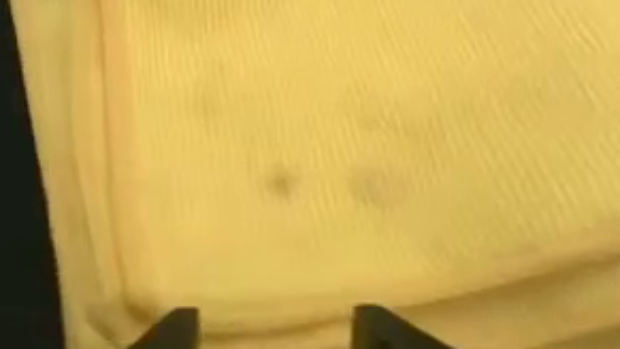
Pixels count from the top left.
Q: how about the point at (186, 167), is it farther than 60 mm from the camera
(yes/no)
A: Yes.
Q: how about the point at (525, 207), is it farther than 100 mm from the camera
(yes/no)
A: Yes.
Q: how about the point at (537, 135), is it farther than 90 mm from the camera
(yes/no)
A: Yes.
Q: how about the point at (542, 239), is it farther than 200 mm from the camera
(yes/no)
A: No.
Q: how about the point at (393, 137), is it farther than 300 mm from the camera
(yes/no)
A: No.
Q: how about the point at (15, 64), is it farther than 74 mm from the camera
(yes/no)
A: Yes.
